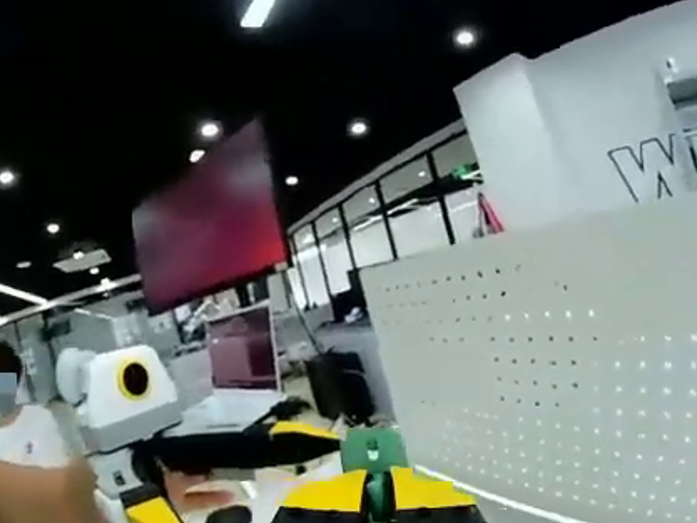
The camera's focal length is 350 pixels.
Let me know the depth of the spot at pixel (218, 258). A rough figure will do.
80 cm

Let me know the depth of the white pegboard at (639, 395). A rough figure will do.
23 cm

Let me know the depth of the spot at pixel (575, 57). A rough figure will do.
199 cm

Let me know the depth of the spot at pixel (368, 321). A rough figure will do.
268 cm

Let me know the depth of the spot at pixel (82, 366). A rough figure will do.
18 cm

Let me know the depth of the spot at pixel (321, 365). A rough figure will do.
270 cm

